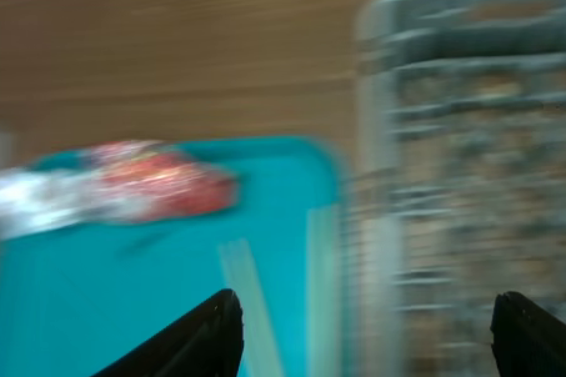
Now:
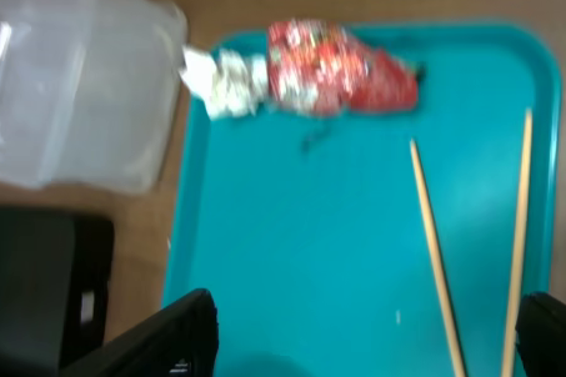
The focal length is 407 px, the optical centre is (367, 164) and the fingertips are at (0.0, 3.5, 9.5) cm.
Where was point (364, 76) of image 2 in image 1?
[180, 185]
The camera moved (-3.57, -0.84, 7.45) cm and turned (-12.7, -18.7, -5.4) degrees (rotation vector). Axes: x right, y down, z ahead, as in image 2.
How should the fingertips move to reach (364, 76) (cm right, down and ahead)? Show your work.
Match in image 1: (180, 185)
Lens distortion: small
With the camera's turn undone = (180, 185) rotated by (12.7, 18.7, 5.4) degrees = (326, 85)
Parallax in x = 326 - 364 = -38 px
Pixels from centre = 326 - 367 = -41 px
Depth = (focal length * move right - pixels from centre * move ahead) / parallax = (407 * (-3.57) - (-41) * 7.45) / (-38) = (-1452.99 - (-305.45)) / (-38) = -1147.54 / (-38) = 30.2 cm
Right of the camera = (x - centre x) * depth / focal length = (364 - 367) * 30.2 / 407 = -0.2 cm
Down from the camera = (y - centre y) * depth / focal length = (76 - 164) * 30.2 / 407 = -6.5 cm
From the fingertips = (right, down, depth) - fingertips = (-0.2, -6.5, 30.2) - (0.0, 3.5, 9.5) = (-0.2, -10.0, 20.7) cm
Would closing now pinch that exact spot? no
